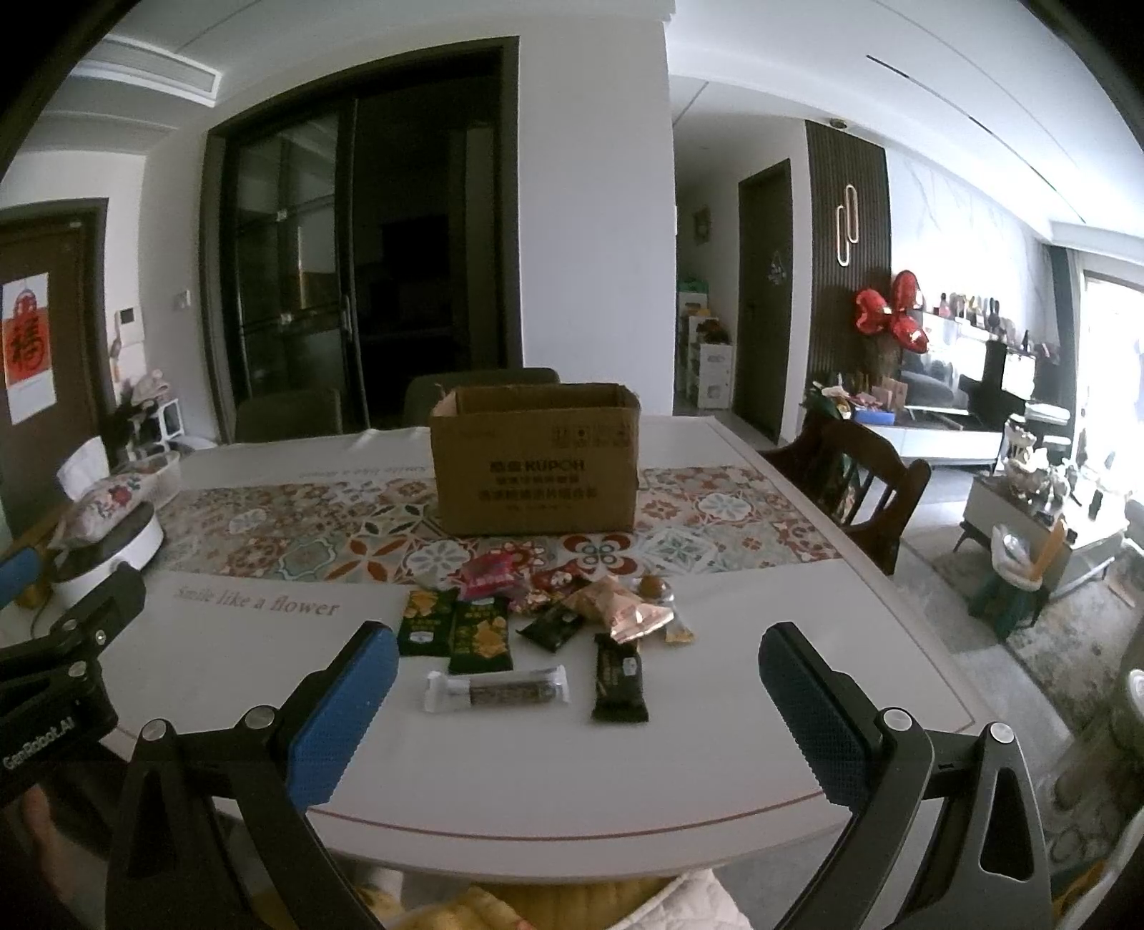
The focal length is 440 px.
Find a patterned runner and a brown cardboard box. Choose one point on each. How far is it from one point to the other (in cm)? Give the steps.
Patterned runner: at (724, 518), depth ≈ 55.2 cm
Brown cardboard box: at (522, 456), depth ≈ 47.5 cm
Offset across the image ≈ 26.1 cm
Depth offset = 55.2 - 47.5 = 7.7 cm
Straight-line distance = √(offset across the image² + depth offset²) = √(26.1² + 7.7²) = 27.2 cm
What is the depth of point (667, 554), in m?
0.483
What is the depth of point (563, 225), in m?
1.429
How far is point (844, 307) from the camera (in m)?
2.263
